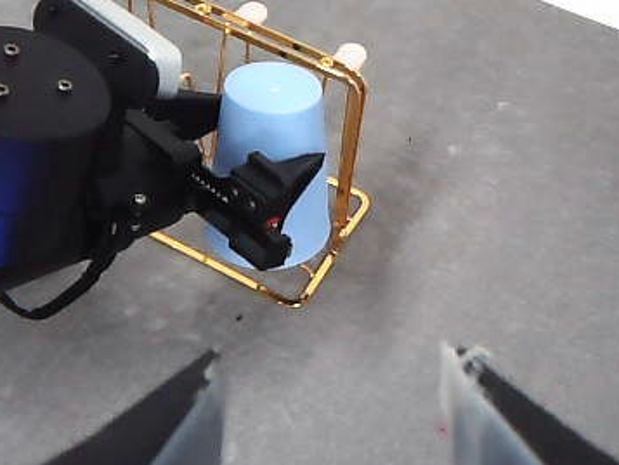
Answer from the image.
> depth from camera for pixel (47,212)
~32.1 centimeters.
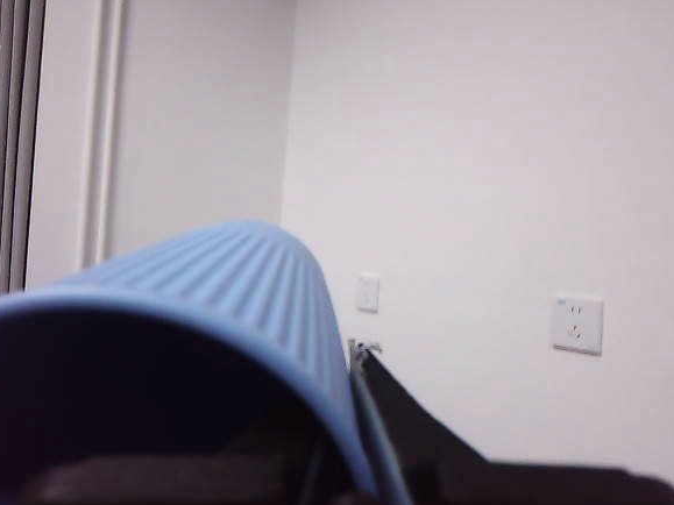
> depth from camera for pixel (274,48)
~149.9 centimeters.
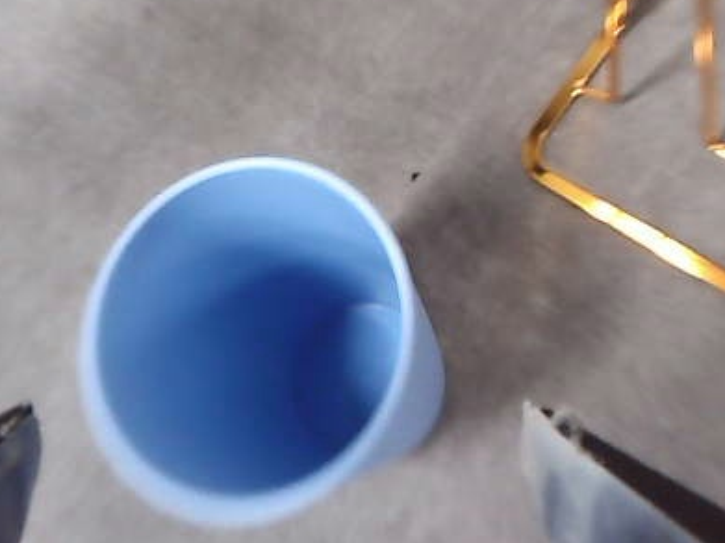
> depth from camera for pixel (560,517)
~12.5 centimeters.
